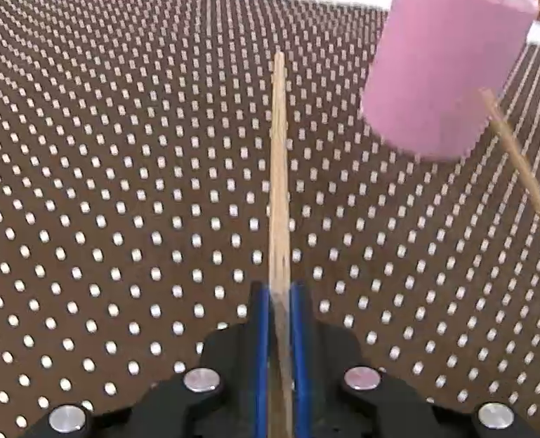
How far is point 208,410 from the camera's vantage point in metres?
0.075

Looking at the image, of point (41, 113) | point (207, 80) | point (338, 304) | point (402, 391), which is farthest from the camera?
point (207, 80)

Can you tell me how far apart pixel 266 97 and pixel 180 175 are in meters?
0.086

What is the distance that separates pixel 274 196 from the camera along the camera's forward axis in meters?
0.154

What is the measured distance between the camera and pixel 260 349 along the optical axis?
0.096m

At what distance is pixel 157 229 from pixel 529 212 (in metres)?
0.213

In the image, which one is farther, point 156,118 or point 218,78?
point 218,78

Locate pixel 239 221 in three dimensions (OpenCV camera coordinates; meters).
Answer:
(-0.014, 0.001, 0.198)

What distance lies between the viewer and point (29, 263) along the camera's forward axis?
0.165 m

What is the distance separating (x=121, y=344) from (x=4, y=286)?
0.058 metres

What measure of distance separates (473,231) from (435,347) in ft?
0.249

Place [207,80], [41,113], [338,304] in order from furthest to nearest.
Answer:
[207,80] → [41,113] → [338,304]

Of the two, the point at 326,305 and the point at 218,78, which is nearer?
the point at 326,305

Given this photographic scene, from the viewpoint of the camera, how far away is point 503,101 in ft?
1.021

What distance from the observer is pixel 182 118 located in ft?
0.772

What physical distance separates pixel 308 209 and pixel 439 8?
12.0cm

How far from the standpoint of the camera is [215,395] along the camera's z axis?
77 millimetres

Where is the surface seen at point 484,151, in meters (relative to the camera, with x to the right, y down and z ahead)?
(0.144, -0.043, 0.262)

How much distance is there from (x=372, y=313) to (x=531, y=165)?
18.0 cm

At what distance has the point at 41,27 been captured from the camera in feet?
0.926

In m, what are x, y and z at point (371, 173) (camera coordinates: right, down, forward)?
(0.055, -0.025, 0.232)

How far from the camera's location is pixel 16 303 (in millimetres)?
153

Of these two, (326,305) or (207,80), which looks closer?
(326,305)
